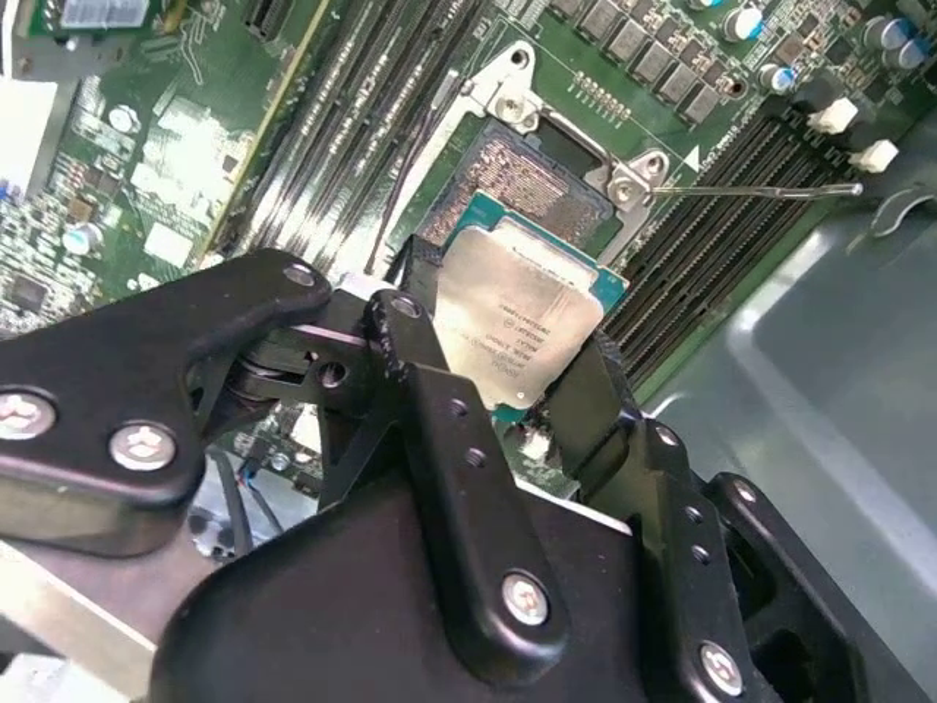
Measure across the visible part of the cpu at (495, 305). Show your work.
Real size ≈ 4.3 cm
Edge pixels: (437, 269), (575, 355)
Apparent size = √((575 - 437)² + (355 - 269)²) = 163 px
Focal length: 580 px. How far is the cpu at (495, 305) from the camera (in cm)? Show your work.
Distance from the camera = focal length · real size / apparent size = 580 · 4.3 / 163 = 15.3 cm
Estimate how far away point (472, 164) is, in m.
0.188
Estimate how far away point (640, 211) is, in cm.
19.9
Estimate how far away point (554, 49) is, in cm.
17.6
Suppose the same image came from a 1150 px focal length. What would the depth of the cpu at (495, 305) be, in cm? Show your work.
Distance from the camera = focal length · real size / apparent size = 1150 · 4.3 / 163 = 30.3 cm
